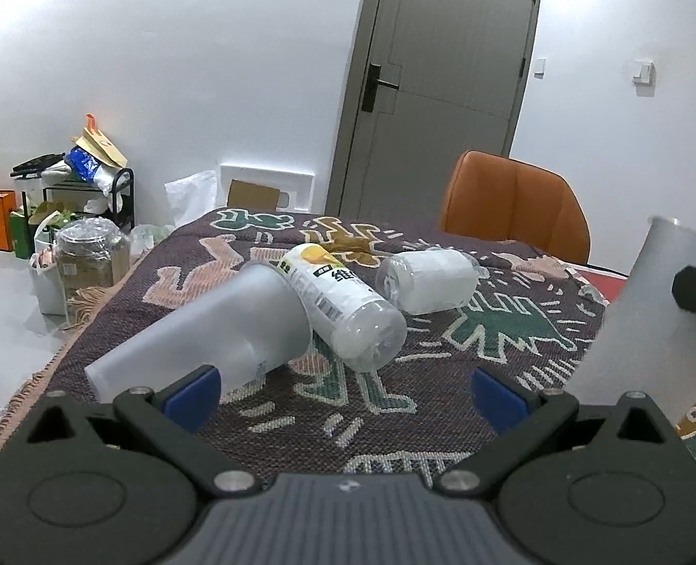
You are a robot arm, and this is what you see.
Q: Is the surface at 425,346 set back farther from the camera than the surface at 200,115?
[A] No
[B] Yes
A: A
Q: What's the distance to the surface at 441,394 from the camera position?
[A] 12 inches
[B] 35 inches
[C] 20 inches
A: A
Q: The surface at 80,235 to the surface at 425,346, how far?
[A] 94 inches
[B] 49 inches
[C] 179 inches
A: B
